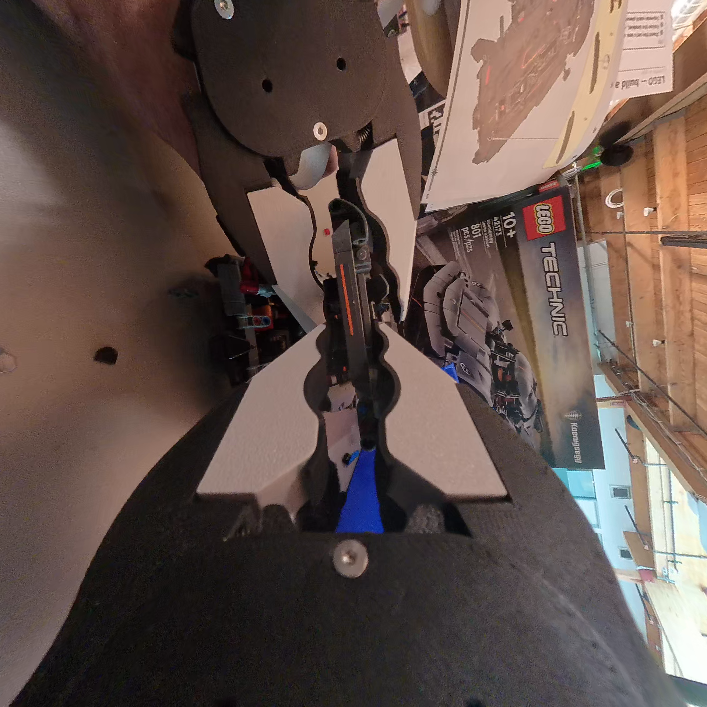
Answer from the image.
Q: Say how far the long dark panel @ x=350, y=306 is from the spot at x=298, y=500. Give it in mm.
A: 77mm
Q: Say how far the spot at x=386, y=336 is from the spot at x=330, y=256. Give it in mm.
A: 272mm
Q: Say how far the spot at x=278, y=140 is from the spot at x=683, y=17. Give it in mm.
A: 4240mm
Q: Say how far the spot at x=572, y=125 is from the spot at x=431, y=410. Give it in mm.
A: 382mm
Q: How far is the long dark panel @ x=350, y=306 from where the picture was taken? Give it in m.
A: 0.124m
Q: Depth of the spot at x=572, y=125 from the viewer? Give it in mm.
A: 299mm
